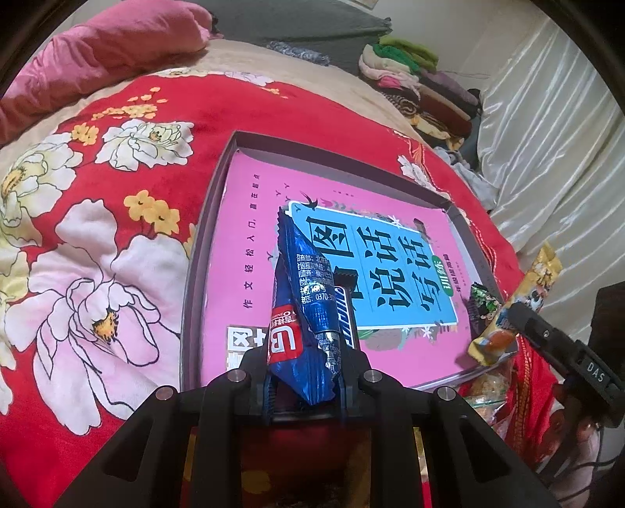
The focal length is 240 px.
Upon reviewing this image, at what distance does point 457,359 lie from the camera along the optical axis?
176 mm

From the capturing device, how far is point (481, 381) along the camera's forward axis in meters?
0.137

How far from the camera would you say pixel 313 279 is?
0.278ft

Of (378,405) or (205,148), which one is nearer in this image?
(378,405)

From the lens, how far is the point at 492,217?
1115 millimetres

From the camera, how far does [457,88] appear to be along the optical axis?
113.3 centimetres

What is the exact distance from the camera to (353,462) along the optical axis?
0.313 ft

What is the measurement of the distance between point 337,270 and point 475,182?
4.721ft

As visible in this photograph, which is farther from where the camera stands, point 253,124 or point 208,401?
point 253,124

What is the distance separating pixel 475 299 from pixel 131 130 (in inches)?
15.29

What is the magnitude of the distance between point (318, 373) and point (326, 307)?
0.072 ft

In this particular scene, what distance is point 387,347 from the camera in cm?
15.9

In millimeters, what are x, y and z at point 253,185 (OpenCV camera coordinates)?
(-47, -71, 196)

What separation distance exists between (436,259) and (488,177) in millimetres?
1643

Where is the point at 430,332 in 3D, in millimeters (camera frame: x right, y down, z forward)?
(104, 55, 181)

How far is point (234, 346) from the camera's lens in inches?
4.86

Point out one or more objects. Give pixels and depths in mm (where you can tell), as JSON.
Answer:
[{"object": "blue snack packet", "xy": [305, 309], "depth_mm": 77}, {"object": "red flowered blanket", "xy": [98, 235]}, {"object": "grey tray", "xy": [213, 203], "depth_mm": 152}]

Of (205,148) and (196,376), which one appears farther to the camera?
(205,148)
